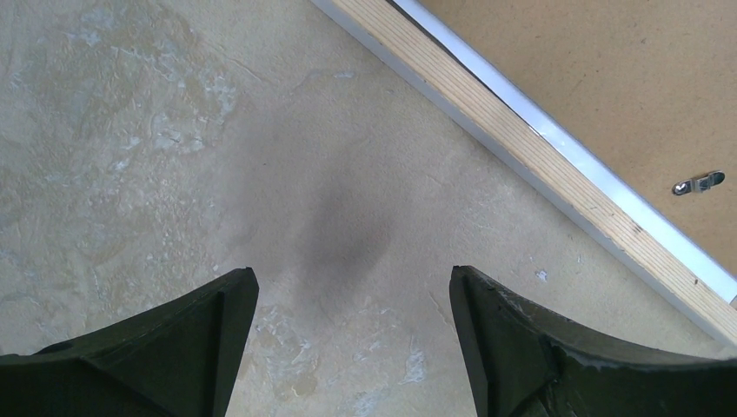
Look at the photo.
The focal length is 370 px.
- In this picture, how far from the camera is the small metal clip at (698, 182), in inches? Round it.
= 8
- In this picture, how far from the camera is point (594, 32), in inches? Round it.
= 7
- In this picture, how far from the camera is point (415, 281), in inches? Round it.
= 8
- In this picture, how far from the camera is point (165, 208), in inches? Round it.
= 7
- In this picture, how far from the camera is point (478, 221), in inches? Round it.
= 8
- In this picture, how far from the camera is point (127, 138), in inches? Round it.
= 7
